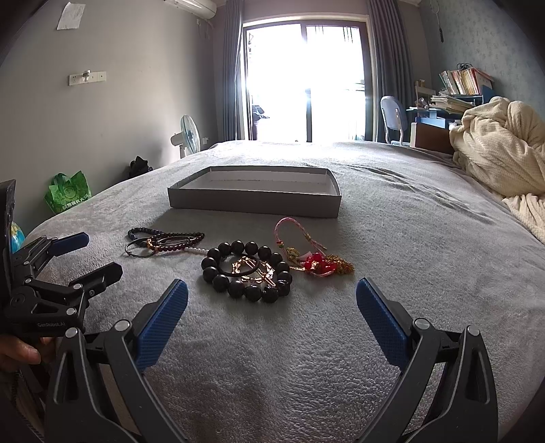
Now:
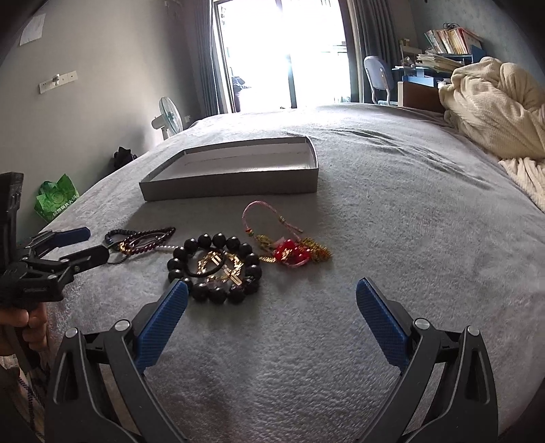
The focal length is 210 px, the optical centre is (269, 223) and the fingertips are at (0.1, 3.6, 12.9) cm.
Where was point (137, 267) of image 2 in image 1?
[166, 263]
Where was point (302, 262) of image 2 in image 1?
[329, 273]
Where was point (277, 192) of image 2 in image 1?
[301, 215]
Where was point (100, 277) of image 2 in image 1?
[124, 268]
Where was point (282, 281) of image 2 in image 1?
[310, 288]
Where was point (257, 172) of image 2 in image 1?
[283, 193]
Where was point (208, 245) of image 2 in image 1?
[240, 252]
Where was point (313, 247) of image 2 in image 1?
[338, 261]
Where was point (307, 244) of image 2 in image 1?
[332, 258]
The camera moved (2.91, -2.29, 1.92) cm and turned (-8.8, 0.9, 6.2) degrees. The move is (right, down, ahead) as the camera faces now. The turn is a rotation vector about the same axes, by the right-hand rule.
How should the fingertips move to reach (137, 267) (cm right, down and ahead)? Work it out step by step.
In image 1: (166, 263)
Lens distortion: too large to triangulate
Depth ≈ 18.4 cm
Right of the camera ≈ -13.8 cm
Down from the camera ≈ 4.6 cm
Offset = (right, down, depth) - fingertips = (-13.8, 4.6, 18.4) - (0.1, 3.6, 12.9) = (-13.9, 1.0, 5.5) cm
Between the fingers? no
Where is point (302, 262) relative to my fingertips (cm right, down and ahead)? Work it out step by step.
In image 1: (329, 273)
Lens distortion: too large to triangulate
Depth ≈ 18.1 cm
Right of the camera = (x - centre x) · depth / focal length = (302 - 269) · 18.1 / 210 = 2.8 cm
Down from the camera = (y - centre y) · depth / focal length = (262 - 223) · 18.1 / 210 = 3.4 cm
Offset = (right, down, depth) - fingertips = (2.8, 3.4, 18.1) - (0.1, 3.6, 12.9) = (2.7, -0.2, 5.2) cm
Between the fingers? no
